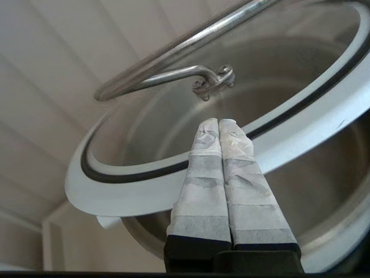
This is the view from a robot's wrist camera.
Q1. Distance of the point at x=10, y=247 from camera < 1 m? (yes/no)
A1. Yes

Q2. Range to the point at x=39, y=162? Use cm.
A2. 45.3 cm

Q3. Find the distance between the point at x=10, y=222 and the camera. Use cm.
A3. 47.6 cm

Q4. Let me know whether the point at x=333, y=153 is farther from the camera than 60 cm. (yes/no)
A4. No

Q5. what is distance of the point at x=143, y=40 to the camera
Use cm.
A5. 42.1 cm

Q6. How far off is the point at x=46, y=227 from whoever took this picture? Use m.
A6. 0.485 m

